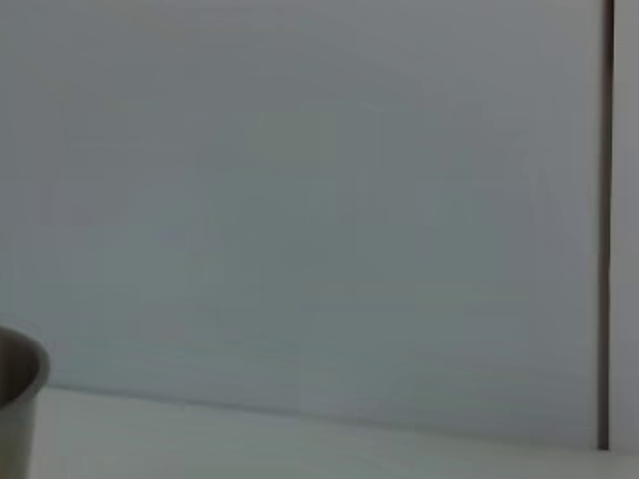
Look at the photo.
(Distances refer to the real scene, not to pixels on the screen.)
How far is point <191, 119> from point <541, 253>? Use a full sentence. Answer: The Euclidean distance from point <191, 119> to point <541, 253> measures 18.9 centimetres.
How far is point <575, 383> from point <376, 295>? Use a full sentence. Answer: The Euclidean distance from point <575, 383> to point <376, 295> measures 10.2 centimetres.
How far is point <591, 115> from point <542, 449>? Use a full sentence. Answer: The Euclidean distance from point <591, 115> to point <542, 449> measures 15.3 centimetres.
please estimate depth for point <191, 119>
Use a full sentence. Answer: Point <191, 119> sits 55.2 centimetres from the camera.
